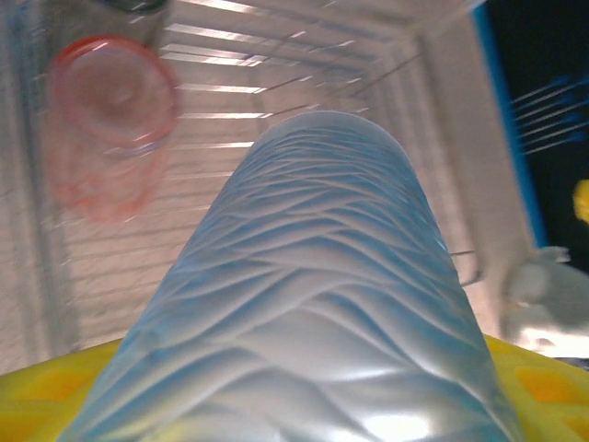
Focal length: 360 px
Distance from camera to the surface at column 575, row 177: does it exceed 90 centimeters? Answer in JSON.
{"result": false}
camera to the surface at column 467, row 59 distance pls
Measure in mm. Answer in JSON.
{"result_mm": 677}
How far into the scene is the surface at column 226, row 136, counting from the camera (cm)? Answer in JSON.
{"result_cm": 38.4}
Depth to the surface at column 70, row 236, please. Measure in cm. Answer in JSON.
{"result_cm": 29.3}
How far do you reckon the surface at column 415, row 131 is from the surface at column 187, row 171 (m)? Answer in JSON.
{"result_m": 0.365}
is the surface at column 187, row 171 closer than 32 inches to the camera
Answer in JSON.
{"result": true}
